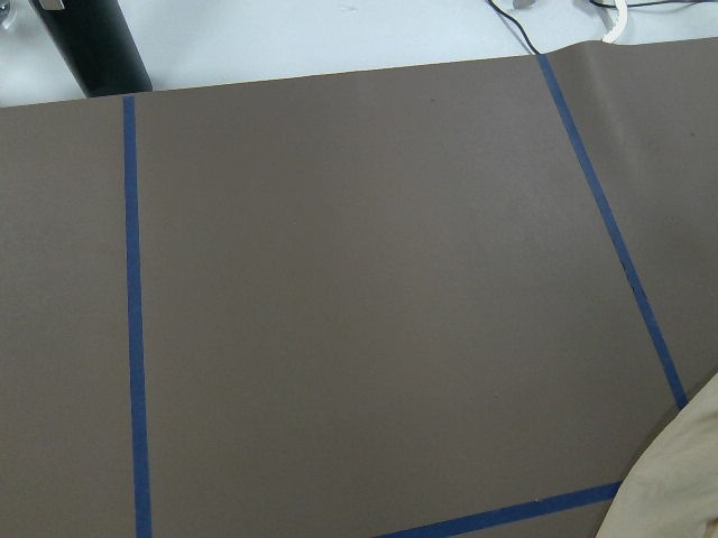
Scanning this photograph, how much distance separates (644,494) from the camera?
367 mm

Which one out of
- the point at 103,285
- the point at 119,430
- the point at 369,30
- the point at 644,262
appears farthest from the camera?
the point at 369,30

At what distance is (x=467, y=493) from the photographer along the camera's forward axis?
366mm

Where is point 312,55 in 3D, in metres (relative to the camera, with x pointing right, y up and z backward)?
(-0.058, 0.265, -0.639)

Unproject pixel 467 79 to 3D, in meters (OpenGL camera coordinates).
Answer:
(0.105, 0.188, -0.508)

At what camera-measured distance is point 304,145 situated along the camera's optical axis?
466 millimetres

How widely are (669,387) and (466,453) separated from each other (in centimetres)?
17.2

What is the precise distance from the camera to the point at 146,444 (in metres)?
0.36

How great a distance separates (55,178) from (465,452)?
395 mm

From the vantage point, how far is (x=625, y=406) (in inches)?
15.64

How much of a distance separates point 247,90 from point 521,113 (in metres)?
0.26

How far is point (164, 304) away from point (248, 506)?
0.528 feet

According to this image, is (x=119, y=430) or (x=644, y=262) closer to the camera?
(x=119, y=430)

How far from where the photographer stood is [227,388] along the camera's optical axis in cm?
38.2

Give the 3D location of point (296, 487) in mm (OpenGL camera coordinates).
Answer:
(-43, -148, -360)

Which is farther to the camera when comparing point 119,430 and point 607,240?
point 607,240

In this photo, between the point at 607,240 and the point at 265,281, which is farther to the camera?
the point at 607,240

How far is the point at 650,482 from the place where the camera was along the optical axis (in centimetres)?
37.1

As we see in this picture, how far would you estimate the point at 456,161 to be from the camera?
470 mm

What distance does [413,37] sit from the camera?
0.66 metres

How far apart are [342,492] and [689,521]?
0.24 metres

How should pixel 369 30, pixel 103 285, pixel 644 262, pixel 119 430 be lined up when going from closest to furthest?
pixel 119 430, pixel 103 285, pixel 644 262, pixel 369 30

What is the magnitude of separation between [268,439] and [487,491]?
15.9 centimetres
